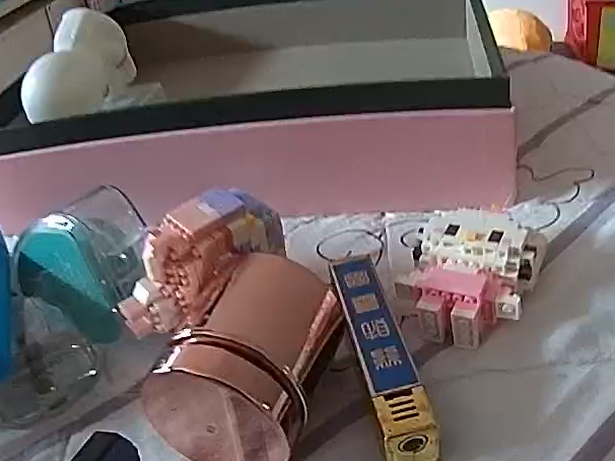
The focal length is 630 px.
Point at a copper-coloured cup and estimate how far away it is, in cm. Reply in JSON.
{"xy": [226, 395], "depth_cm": 14.8}
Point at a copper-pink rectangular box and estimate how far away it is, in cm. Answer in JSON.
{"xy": [350, 92], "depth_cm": 23.6}
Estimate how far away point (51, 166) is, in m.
0.253
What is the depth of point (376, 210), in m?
0.266
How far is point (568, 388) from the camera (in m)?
0.179
